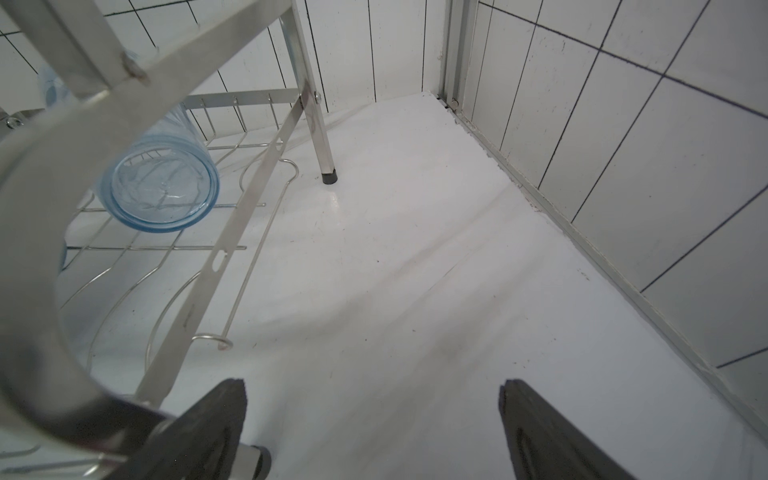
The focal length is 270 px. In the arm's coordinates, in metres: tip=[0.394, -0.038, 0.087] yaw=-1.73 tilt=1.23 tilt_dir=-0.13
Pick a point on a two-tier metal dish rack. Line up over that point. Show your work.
Two-tier metal dish rack: pixel (57, 405)
Spot straight below the gripper: (389, 436)
Offset right in the picture ~ -0.069 m
Offset up in the picture ~ -0.013 m, after correcting for the viewing angle (in raw pixels, the point is above the landing spot)
Picture right, in the arm's axes = (cos(yaw), sin(yaw)) = (cos(-1.73), sin(-1.73)) = (-0.159, -0.987)
Picture up, in the arm's axes = (-sin(yaw), cos(yaw)) = (0.987, -0.159)
Move = offset right * picture right + offset up * picture up = -0.069 * (-0.159, -0.987) + (-0.013) * (0.987, -0.159) = (-0.002, 0.070) m
Target = tip + move = (0.394, -0.038) + (-0.002, 0.070) = (0.392, 0.032) m
Length of the move = sqrt((-0.002)**2 + 0.070**2) = 0.070 m
Lined up to begin with (within 0.02 m)? 0.070 >= 0.02, so no
